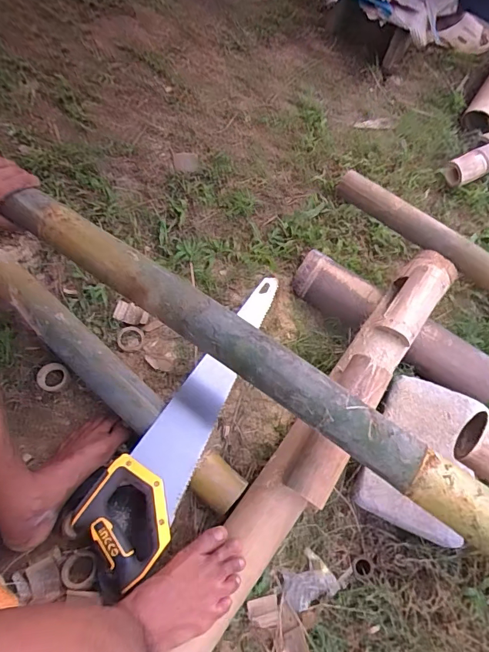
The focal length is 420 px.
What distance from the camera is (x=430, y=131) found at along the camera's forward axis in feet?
3.93

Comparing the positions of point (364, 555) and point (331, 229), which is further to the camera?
point (331, 229)

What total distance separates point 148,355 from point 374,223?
626mm

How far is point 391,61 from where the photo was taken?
1349mm

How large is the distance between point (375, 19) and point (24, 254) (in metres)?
1.17

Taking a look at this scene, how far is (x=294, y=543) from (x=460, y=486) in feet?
1.11

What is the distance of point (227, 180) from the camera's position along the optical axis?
1.05 m

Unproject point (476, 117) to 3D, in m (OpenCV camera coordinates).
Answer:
(0.662, -0.597, 1.203)

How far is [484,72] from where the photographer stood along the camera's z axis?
135.7 cm

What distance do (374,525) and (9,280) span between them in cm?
79.9

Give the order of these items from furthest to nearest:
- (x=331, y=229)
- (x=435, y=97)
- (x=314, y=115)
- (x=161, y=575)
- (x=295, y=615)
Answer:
1. (x=435, y=97)
2. (x=314, y=115)
3. (x=331, y=229)
4. (x=295, y=615)
5. (x=161, y=575)

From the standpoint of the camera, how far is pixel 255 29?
4.269 ft

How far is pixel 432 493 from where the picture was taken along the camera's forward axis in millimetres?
482

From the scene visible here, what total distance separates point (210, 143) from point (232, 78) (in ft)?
0.98

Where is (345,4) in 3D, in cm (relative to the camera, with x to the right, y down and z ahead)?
(30.1, -95.3, 125.1)

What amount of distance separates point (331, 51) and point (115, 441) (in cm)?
133.6

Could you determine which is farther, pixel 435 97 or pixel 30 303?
pixel 435 97

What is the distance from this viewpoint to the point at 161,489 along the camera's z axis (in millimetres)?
650

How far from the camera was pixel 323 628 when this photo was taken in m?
0.66

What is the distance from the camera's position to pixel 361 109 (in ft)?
4.15

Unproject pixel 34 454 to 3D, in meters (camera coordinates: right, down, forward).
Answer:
(-0.371, 0.229, 0.747)

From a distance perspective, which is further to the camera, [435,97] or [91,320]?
[435,97]

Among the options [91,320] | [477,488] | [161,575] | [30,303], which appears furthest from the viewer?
[91,320]
